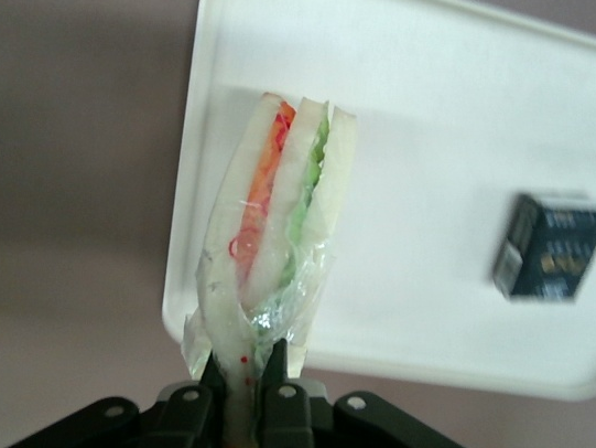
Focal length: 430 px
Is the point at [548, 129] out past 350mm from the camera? no
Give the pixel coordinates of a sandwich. [275, 222]
